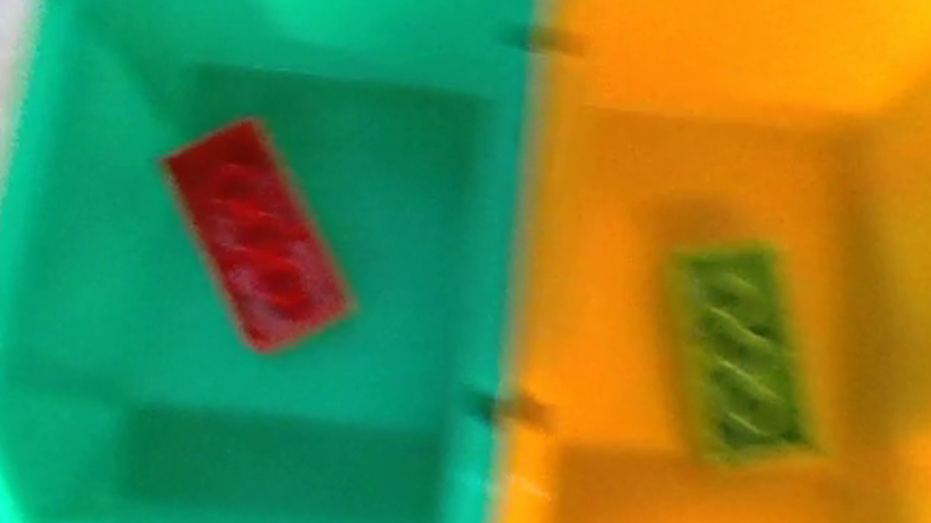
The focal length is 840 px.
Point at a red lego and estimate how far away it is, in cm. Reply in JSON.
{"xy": [270, 257], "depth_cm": 24.3}
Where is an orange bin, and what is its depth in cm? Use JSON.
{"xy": [806, 107], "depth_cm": 26.3}
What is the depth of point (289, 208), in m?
0.246
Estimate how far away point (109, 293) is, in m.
0.232
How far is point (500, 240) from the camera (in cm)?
19.0
